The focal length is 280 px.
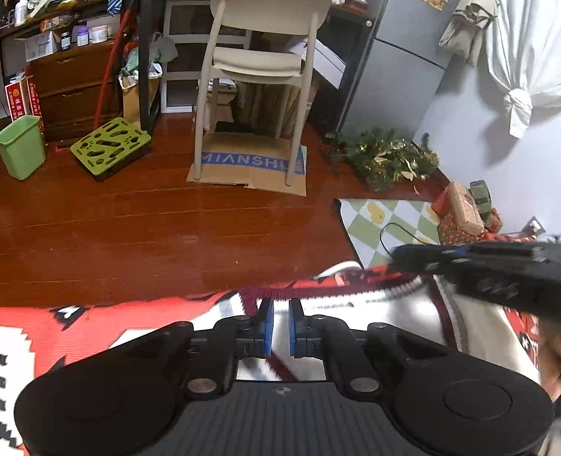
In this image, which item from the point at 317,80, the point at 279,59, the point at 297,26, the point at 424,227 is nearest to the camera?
the point at 297,26

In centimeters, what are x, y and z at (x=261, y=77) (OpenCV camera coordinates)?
(-6.2, -48.1, 78.2)

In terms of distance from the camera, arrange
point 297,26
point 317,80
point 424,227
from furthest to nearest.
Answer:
point 317,80, point 424,227, point 297,26

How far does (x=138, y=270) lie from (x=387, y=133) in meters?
1.301

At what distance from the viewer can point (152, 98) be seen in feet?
3.653

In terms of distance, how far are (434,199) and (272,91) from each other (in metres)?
0.957

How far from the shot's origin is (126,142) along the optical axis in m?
0.986

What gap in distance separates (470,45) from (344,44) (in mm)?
632

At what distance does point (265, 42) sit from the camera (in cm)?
117.8

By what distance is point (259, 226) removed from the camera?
92.9 centimetres

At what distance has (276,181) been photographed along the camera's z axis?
108.3 cm

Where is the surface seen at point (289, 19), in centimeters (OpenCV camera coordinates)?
(2.4, -60.2, 62.4)

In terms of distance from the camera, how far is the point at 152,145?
3.661 ft

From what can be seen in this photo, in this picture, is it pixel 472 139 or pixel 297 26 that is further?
pixel 472 139

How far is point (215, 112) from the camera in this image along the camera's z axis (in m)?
1.222

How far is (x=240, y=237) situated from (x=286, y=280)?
205 mm

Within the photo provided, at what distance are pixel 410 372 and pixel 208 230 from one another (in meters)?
0.864

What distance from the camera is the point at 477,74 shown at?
3.224 feet

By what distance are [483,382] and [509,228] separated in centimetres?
140.2

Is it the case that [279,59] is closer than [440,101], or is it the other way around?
[279,59]

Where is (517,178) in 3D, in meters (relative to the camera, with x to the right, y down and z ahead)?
(1.093, -0.247, 0.907)

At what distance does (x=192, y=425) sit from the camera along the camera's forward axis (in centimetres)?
4.4

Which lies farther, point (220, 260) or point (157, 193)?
point (157, 193)
